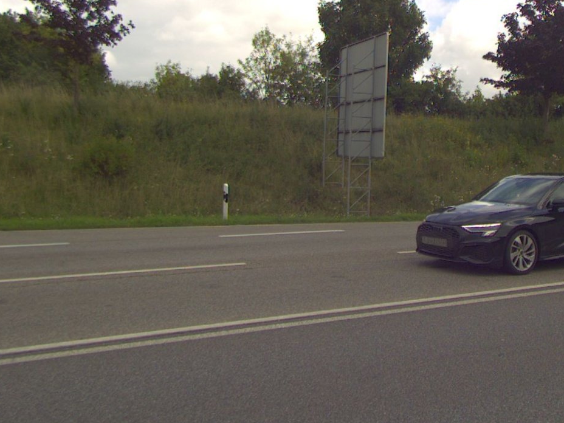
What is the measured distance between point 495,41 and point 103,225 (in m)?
19.9

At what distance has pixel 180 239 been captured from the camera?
1169cm

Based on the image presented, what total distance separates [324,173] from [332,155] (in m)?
0.69

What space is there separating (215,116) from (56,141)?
5.84 meters

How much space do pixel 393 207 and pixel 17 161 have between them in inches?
457

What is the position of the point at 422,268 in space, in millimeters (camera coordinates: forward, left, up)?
(8390, -2003, -782)

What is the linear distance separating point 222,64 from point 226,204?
1341 centimetres

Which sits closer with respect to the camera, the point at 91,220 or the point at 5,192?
the point at 91,220

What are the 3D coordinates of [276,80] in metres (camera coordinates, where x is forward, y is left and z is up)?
(30.76, 0.24, 6.49)

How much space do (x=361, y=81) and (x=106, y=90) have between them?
14.7 metres

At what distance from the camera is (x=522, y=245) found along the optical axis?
8356 millimetres

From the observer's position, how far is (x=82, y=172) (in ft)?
63.9

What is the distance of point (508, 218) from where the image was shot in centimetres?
834

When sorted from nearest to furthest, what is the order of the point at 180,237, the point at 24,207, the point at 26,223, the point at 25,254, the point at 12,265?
the point at 12,265, the point at 25,254, the point at 180,237, the point at 26,223, the point at 24,207

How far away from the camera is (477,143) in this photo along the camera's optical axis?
2610 cm

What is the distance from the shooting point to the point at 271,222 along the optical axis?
14.8m

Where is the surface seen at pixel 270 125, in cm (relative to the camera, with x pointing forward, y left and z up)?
(2383, 43, 329)

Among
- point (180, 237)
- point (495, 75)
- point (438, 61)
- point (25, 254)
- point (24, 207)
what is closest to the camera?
point (25, 254)

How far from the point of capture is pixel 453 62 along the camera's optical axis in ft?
110

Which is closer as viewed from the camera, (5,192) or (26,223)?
(26,223)

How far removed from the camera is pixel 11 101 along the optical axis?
2333cm

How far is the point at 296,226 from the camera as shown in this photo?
13769mm

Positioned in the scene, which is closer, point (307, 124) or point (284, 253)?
point (284, 253)
